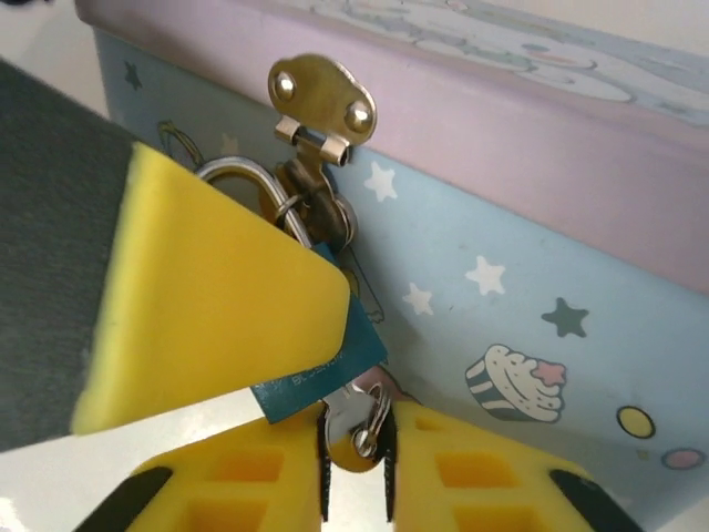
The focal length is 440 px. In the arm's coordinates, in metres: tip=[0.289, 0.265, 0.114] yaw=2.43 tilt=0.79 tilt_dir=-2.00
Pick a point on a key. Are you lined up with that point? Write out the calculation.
Key: at (355, 423)
Going straight down, the gripper lands at: (358, 422)
Gap right in the image ~ 0.004 m
Gap up in the image ~ 0.001 m
Image right, in the arm's axes = (cos(yaw), sin(yaw)) = (cos(2.43), sin(2.43)) = (-0.757, 0.653)
Image up, in the arm's axes = (-sin(yaw), cos(yaw)) = (-0.653, -0.757)
Move = gap right * image right + gap up * image up = 0.004 * (-0.757, 0.653) + 0.001 * (-0.653, -0.757) = (-0.004, 0.002) m
Goal = tip + move = (0.289, 0.265) + (-0.004, 0.002) = (0.285, 0.267) m
Distance to move = sqrt((-0.004)**2 + 0.002**2) = 0.004 m
Lined up (within 0.02 m)? 0.004 < 0.02, so yes
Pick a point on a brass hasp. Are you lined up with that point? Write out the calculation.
Brass hasp: at (321, 105)
Going straight down, the gripper lands at: (358, 422)
Gap right in the image ~ 0.004 m
Gap up in the image ~ 0.052 m
Image right, in the arm's axes = (cos(yaw), sin(yaw)) = (cos(2.43), sin(2.43)) = (-0.757, 0.653)
Image up, in the arm's axes = (-sin(yaw), cos(yaw)) = (-0.653, -0.757)
Move = gap right * image right + gap up * image up = 0.004 * (-0.757, 0.653) + 0.052 * (-0.653, -0.757) = (-0.037, -0.037) m
Goal = tip + move = (0.289, 0.265) + (-0.037, -0.037) = (0.252, 0.228) m
Distance to move = sqrt((-0.037)**2 + (-0.037)**2) = 0.052 m
Lined up (within 0.02 m)? 0.052 >= 0.02, so no
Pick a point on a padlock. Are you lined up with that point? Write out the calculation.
Padlock: at (352, 346)
Going straight down, the gripper lands at: (358, 422)
Gap right in the image ~ 0.005 m
Gap up in the image ~ 0.014 m
Image right, in the arm's axes = (cos(yaw), sin(yaw)) = (cos(2.43), sin(2.43)) = (-0.757, 0.653)
Image up, in the arm's axes = (-sin(yaw), cos(yaw)) = (-0.653, -0.757)
Move = gap right * image right + gap up * image up = 0.005 * (-0.757, 0.653) + 0.014 * (-0.653, -0.757) = (-0.013, -0.007) m
Goal = tip + move = (0.289, 0.265) + (-0.013, -0.007) = (0.276, 0.258) m
Distance to move = sqrt((-0.013)**2 + (-0.007)**2) = 0.015 m
Lined up (within 0.02 m)? 0.015 < 0.02, so yes
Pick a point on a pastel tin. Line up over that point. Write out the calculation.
Pastel tin: at (532, 255)
Going straight down, the gripper lands at: (358, 422)
Gap right in the image ~ 0.035 m
Gap up in the image ~ 0.026 m
Image right, in the arm's axes = (cos(yaw), sin(yaw)) = (cos(2.43), sin(2.43)) = (-0.757, 0.653)
Image up, in the arm's axes = (-sin(yaw), cos(yaw)) = (-0.653, -0.757)
Move = gap right * image right + gap up * image up = 0.035 * (-0.757, 0.653) + 0.026 * (-0.653, -0.757) = (-0.043, 0.003) m
Goal = tip + move = (0.289, 0.265) + (-0.043, 0.003) = (0.246, 0.268) m
Distance to move = sqrt((-0.043)**2 + 0.003**2) = 0.043 m
Lined up to begin with (within 0.02 m)? 0.043 >= 0.02, so no
